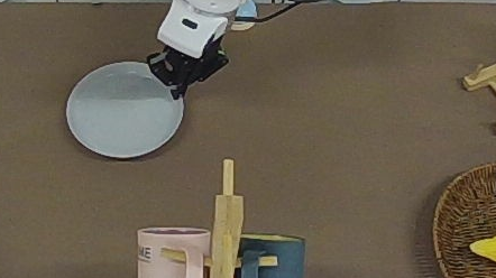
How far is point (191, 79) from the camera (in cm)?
107.0
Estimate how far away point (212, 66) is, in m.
1.063
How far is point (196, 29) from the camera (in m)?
0.910
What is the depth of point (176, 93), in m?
1.092
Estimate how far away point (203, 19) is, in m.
0.914
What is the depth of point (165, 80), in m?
1.049
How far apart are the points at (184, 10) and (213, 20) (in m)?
0.041
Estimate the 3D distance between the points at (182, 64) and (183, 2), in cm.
12.6
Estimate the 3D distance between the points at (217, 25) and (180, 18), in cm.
5.0
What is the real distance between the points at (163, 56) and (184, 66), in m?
0.035
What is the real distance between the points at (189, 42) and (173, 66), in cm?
13.1
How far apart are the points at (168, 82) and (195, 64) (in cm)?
5.4
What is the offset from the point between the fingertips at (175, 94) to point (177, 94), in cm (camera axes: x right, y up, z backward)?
0.4, -0.1, 1.9
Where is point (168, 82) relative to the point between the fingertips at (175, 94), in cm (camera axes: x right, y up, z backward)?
-1.0, 1.6, 5.6
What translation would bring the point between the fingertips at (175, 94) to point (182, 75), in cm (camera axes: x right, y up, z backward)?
1.1, 2.6, 6.7
